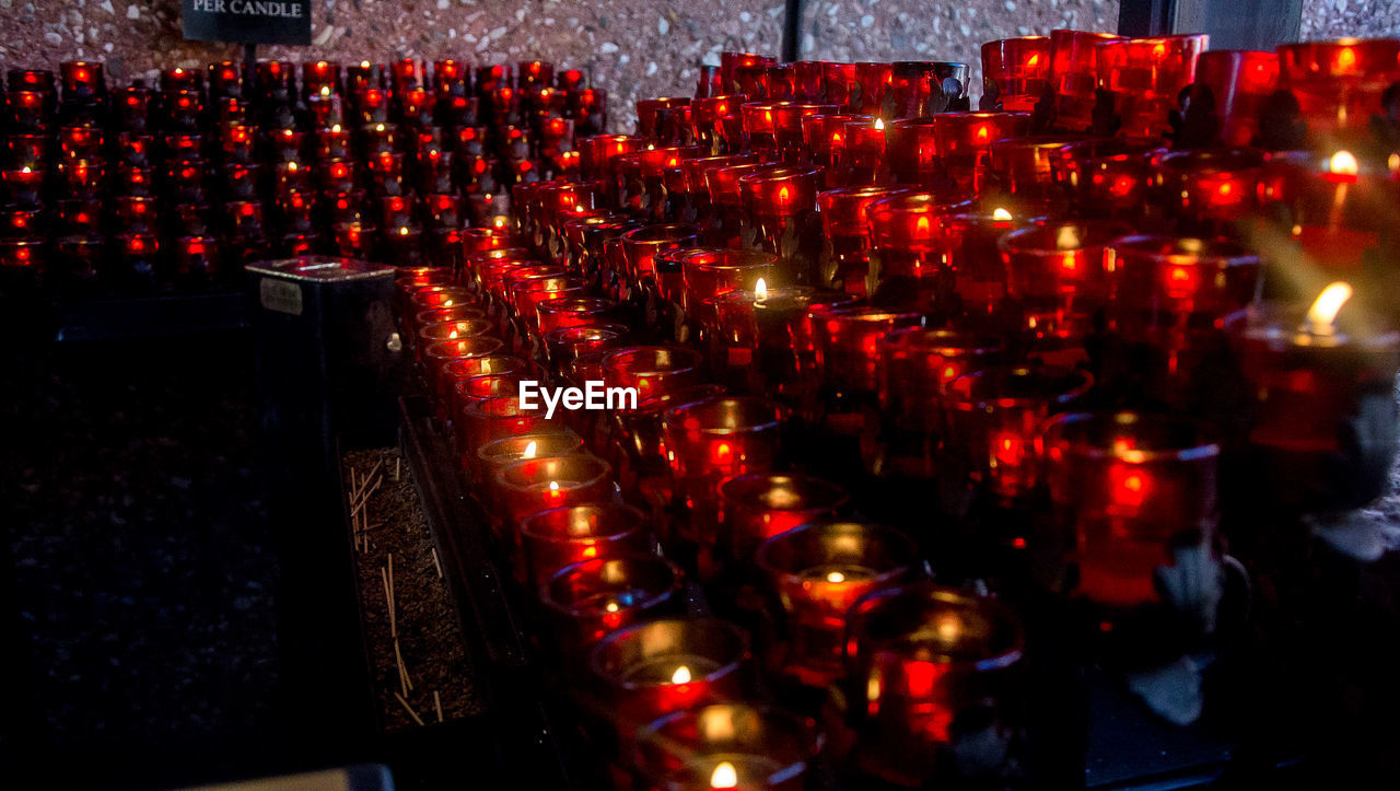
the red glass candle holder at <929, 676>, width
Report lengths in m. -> 0.061
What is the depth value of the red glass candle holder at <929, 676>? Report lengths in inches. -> 20.6
